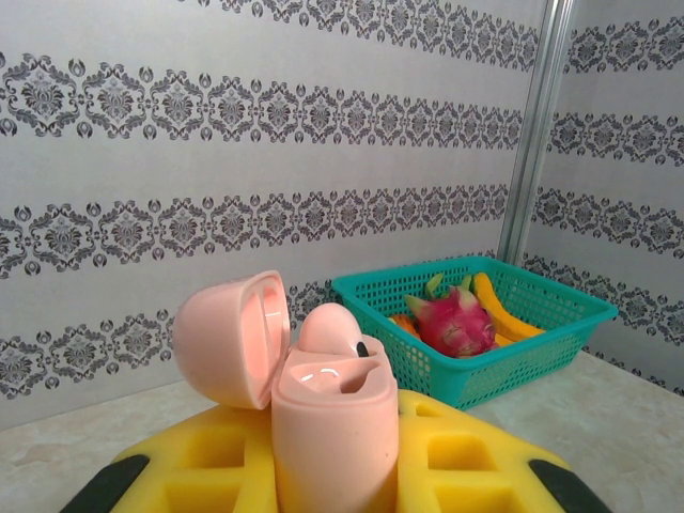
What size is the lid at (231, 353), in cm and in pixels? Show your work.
True size ≈ 2.1 cm
Edges: (231, 281), (231, 405)
Size in pixels = 405 - 281 = 124 px
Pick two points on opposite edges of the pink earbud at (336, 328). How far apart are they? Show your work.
True size ≈ 1.2 cm
Edges: (302, 325), (361, 331)
Size in pixels = sqrt((361 - 302)^2 + (331 - 325)^2) = 59 px
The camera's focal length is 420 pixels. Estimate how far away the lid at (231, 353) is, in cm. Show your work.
Depth = focal length * true size / size in pixels = 420 * 2.1 / 124 = 7.1 cm
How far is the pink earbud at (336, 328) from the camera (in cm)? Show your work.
Depth = focal length * true size / size in pixels = 420 * 1.2 / 59 = 8.5 cm
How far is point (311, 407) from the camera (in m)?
0.060
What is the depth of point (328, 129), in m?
0.559
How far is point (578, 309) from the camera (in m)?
0.637
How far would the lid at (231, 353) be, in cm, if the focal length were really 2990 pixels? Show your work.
Depth = focal length * true size / size in pixels = 2990 * 2.1 / 124 = 50.6 cm
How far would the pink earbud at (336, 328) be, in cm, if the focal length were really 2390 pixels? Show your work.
Depth = focal length * true size / size in pixels = 2390 * 1.2 / 59 = 48.6 cm
